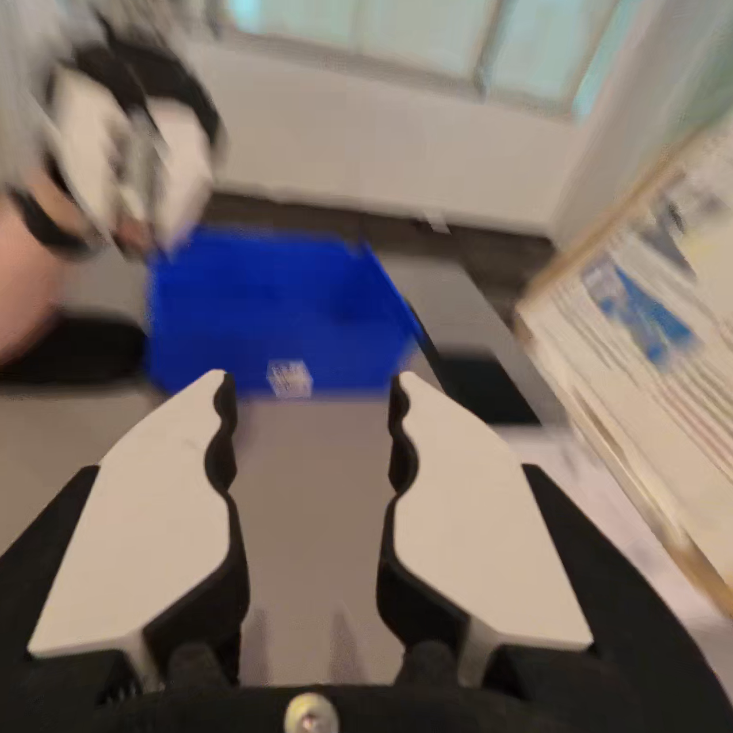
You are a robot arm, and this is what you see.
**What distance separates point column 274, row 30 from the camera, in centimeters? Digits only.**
253.2

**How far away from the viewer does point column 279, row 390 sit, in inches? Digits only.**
20.8

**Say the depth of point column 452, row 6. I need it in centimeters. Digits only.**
270.6

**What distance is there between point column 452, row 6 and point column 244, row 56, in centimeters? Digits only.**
114.7

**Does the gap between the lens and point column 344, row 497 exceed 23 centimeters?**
Yes

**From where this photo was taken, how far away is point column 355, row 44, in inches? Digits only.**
105.6

